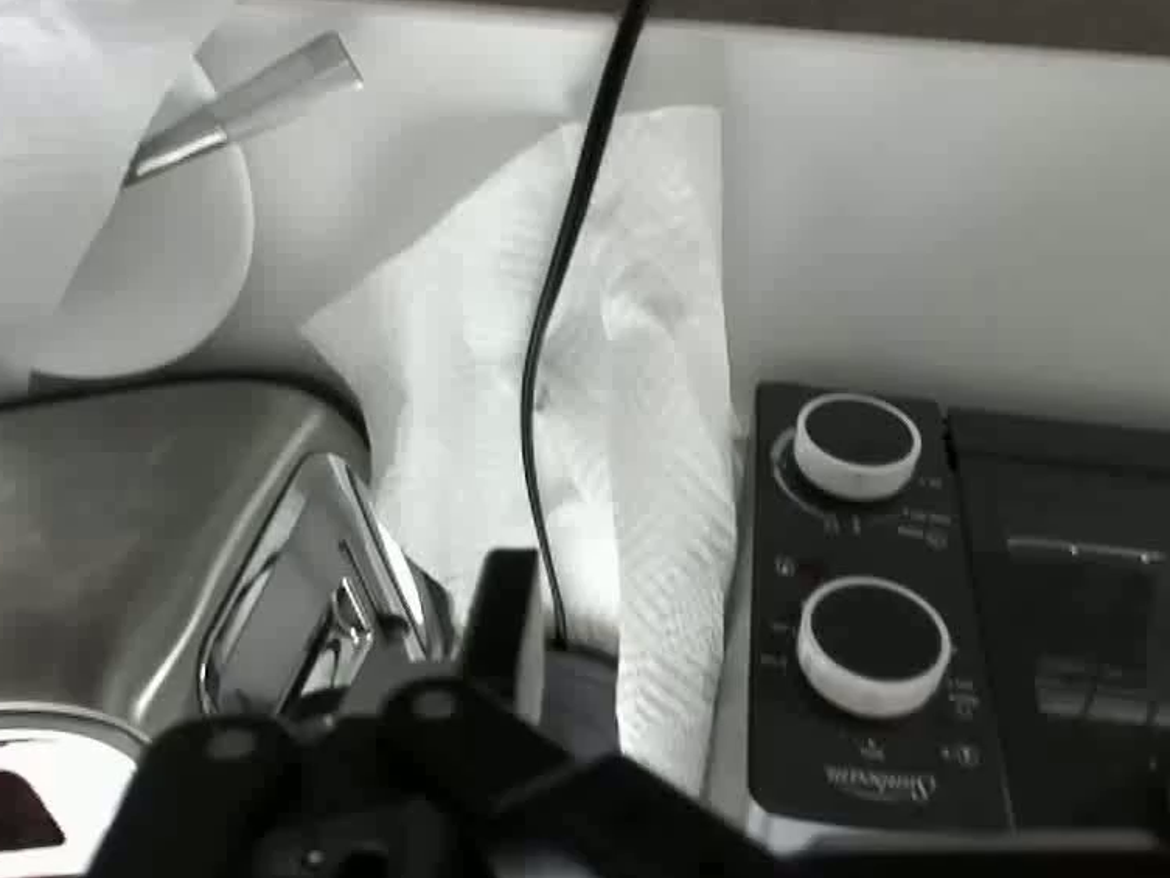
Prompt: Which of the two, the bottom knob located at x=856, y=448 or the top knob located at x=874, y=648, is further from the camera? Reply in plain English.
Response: Probably the bottom knob.

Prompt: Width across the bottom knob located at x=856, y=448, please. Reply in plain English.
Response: 0.042 m, roughly.

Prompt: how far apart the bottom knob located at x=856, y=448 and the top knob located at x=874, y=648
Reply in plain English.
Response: Roughly 0.087 m.

